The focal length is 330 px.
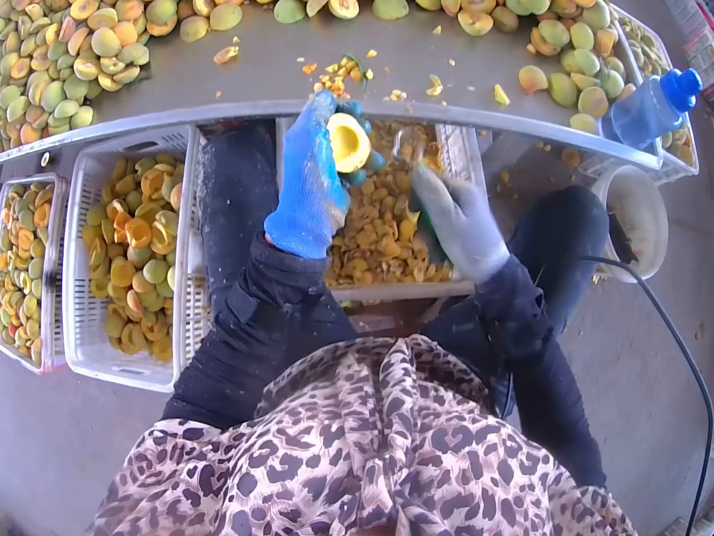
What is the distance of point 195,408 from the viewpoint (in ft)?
0.81

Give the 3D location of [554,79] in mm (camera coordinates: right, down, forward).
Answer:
(331, -292, 402)

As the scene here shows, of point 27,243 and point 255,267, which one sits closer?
point 255,267

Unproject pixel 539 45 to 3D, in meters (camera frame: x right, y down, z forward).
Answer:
(0.318, -0.356, 0.397)

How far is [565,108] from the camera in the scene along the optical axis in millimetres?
417

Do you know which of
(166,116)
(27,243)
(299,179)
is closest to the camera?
(299,179)

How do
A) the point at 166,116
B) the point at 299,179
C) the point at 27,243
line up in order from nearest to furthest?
the point at 299,179
the point at 166,116
the point at 27,243

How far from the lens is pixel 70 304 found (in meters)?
0.53

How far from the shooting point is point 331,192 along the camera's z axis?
263 mm

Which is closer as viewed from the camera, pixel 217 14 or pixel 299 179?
pixel 299 179

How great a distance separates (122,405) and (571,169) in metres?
1.56

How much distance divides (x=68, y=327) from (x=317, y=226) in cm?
66.5

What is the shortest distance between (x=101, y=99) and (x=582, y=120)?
0.85 metres

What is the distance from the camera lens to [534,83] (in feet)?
1.30

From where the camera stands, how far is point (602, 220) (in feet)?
1.22

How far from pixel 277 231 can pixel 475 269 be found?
0.17m

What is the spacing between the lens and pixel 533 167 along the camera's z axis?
0.82 m

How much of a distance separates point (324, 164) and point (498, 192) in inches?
27.13

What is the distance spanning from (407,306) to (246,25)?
678mm

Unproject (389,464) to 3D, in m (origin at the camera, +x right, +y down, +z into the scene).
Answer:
(0.021, 0.108, 0.160)

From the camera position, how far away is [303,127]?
24.9 centimetres

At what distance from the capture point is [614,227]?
0.65 meters

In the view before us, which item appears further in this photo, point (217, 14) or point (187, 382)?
point (217, 14)
